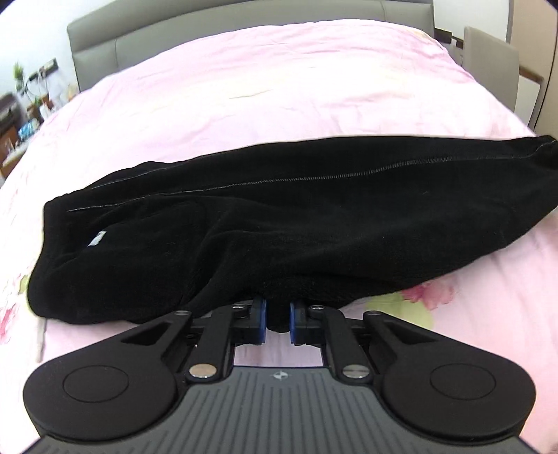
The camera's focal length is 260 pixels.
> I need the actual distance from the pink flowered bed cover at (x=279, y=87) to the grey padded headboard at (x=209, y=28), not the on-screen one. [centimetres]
Roughly 82 centimetres.
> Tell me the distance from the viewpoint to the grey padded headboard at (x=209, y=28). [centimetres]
Roughly 91 centimetres.
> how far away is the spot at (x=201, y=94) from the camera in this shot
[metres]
Roughly 0.54 metres.
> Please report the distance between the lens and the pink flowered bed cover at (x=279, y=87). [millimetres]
Roughly 530 millimetres.
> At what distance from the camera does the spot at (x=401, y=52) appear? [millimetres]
Roughly 681 millimetres.
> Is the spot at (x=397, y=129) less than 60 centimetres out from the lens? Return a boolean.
True
